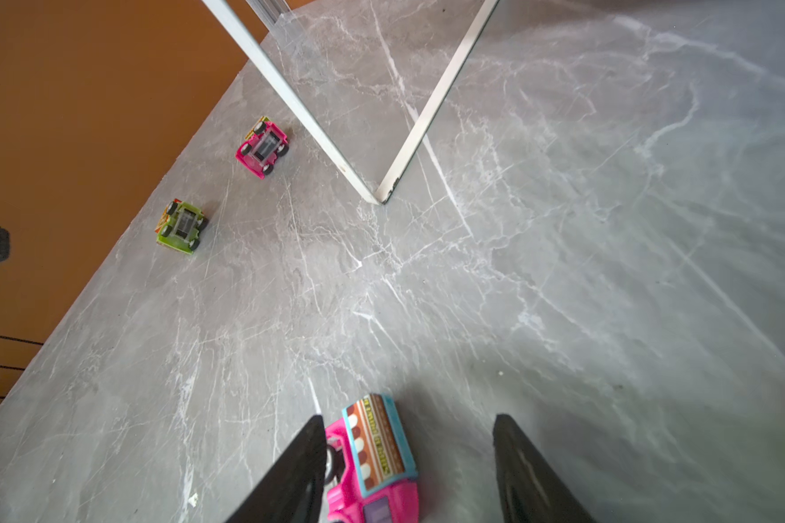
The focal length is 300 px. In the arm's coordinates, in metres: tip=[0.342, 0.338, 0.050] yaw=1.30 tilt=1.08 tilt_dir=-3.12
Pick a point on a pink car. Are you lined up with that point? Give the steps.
Pink car: pixel (372, 462)
Where the gripper would land if it went straight down: (447, 433)
Offset right in the picture ≈ -0.019 m
Offset up in the picture ≈ -0.009 m
Picture right, in the arm's axes = (cos(yaw), sin(yaw)) = (cos(1.30), sin(1.30)) = (0.267, 0.964)
Picture up, in the arm's axes = (-sin(yaw), cos(yaw)) = (-0.964, 0.267)
Move = offset right × picture right + offset up × picture up = -0.019 × (0.267, 0.964) + (-0.009) × (-0.964, 0.267) = (0.004, -0.021) m
Target = tip + move = (0.342, 0.338) + (0.004, -0.021) = (0.346, 0.317) m
Length of the move = √(0.004² + (-0.021)²) = 0.021 m
Lined up (within 0.02 m)? 0.021 ≥ 0.02, so no
